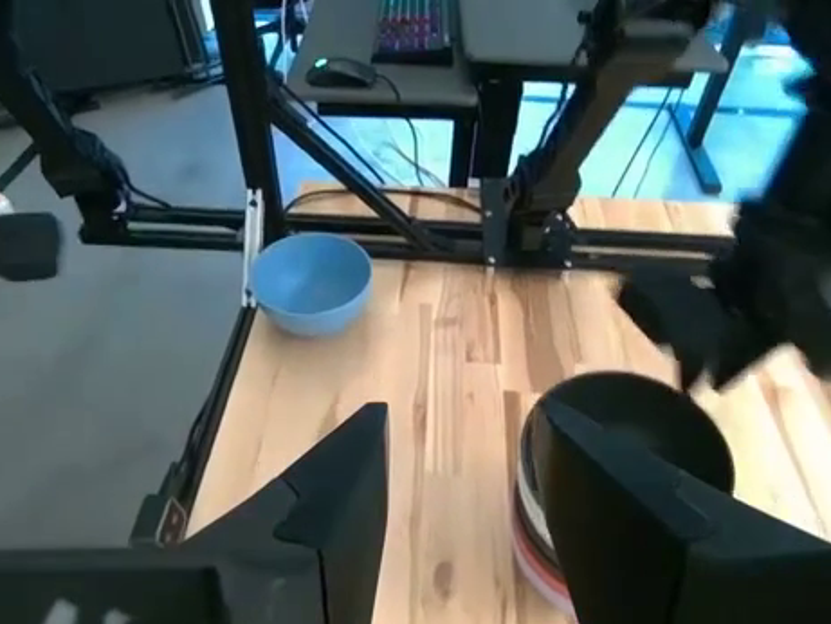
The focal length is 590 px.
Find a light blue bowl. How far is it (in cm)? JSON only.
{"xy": [312, 269], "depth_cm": 76.7}
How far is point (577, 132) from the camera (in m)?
0.622
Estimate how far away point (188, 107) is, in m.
3.109
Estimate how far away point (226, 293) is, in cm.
213.3
